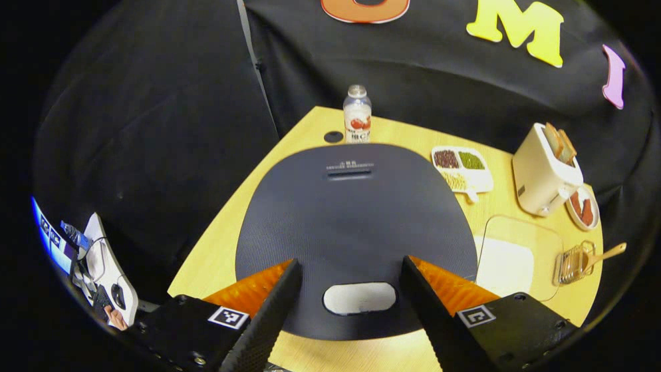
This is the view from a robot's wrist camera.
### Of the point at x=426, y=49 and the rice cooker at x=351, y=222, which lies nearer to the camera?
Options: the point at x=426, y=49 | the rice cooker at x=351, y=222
the rice cooker at x=351, y=222

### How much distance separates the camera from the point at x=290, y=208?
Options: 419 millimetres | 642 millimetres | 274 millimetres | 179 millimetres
179 millimetres

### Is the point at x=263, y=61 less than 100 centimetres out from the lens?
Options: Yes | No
Yes

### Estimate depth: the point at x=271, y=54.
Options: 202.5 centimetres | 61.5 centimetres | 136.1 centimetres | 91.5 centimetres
61.5 centimetres

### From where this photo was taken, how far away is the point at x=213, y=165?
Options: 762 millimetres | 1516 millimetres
762 millimetres

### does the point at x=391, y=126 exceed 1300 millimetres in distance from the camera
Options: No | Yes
No

